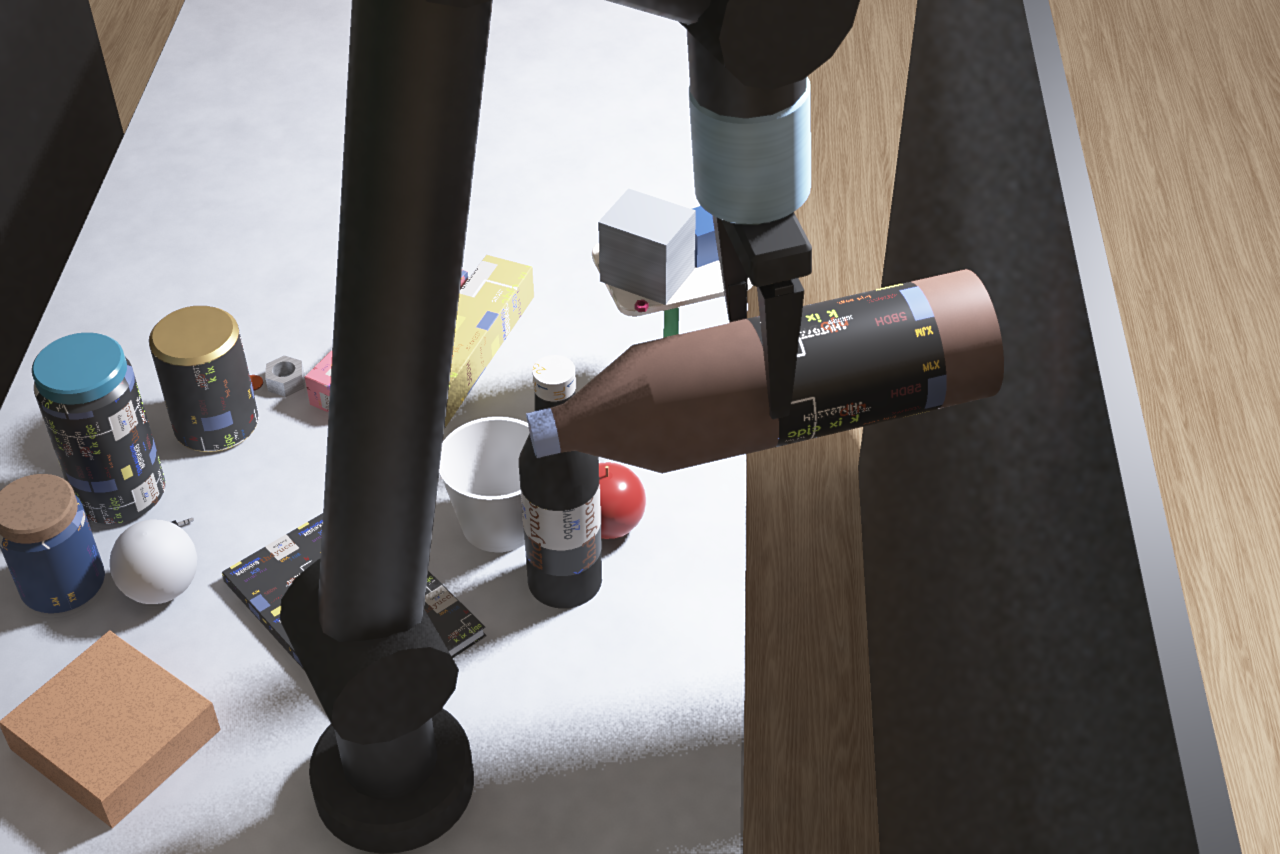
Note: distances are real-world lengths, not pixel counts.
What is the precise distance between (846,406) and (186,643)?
0.562 m

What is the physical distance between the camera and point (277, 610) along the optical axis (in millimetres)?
1325

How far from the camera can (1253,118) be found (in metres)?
3.277

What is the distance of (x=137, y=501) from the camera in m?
1.392

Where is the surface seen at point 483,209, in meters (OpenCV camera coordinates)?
(-0.157, -0.218, 1.703)

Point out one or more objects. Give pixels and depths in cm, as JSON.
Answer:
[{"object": "block", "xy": [646, 246], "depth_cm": 132.7}, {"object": "nut", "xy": [284, 369], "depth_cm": 152.7}]

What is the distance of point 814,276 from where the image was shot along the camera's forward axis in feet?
9.669

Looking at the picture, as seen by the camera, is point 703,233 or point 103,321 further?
point 103,321

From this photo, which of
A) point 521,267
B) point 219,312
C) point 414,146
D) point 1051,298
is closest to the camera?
point 414,146

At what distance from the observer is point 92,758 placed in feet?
3.940

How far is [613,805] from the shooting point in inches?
47.78

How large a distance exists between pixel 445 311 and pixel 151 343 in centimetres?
57.4

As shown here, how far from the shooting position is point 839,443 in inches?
104.73

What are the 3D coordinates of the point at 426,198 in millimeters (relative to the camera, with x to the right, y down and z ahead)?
(-107, -115, 851)

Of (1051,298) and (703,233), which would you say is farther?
(703,233)

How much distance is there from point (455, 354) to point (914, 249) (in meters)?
0.711

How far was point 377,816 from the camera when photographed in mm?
1168
